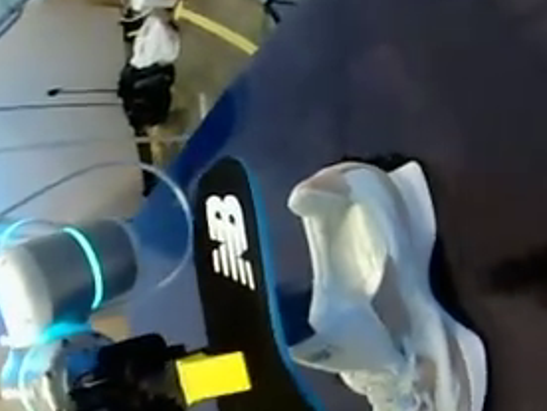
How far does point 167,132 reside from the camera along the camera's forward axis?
2481 millimetres

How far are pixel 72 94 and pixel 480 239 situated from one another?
8.511 feet

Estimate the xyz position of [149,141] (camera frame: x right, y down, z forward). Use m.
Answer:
(-0.773, -0.418, 2.565)

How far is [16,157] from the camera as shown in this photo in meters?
2.065

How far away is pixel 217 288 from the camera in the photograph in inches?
9.35

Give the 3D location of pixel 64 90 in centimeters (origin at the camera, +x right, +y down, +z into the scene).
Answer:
(-128.0, -77.0, 234.0)

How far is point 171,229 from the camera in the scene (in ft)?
2.571

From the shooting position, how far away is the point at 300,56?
48.8 centimetres

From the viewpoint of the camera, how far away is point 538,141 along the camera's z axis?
28.6cm

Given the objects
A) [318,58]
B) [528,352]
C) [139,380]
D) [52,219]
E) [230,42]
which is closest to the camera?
[139,380]

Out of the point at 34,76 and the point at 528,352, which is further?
the point at 34,76

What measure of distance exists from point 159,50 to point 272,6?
1361 millimetres

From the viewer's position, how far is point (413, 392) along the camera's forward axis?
11.33 inches

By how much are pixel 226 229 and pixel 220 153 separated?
0.411m

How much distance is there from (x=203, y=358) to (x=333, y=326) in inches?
3.78

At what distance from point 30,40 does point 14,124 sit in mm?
625

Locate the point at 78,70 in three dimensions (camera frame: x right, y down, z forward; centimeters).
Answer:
(-123.3, -92.4, 243.0)

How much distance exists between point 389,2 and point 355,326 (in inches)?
12.48

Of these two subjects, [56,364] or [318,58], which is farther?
[318,58]

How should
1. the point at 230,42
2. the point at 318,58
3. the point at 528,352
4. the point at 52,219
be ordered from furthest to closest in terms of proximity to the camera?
the point at 52,219 > the point at 230,42 > the point at 318,58 > the point at 528,352

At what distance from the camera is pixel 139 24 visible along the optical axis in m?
2.530

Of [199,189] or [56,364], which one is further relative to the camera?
[56,364]

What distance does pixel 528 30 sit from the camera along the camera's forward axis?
0.917 feet
